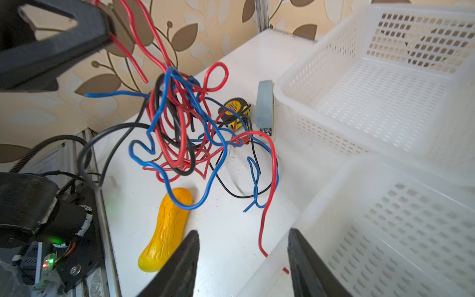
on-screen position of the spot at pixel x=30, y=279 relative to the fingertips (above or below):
Below.
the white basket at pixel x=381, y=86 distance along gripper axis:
317 mm.
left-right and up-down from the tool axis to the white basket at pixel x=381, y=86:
309 mm right, then 29 mm up.
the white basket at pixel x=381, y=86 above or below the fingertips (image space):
Above.
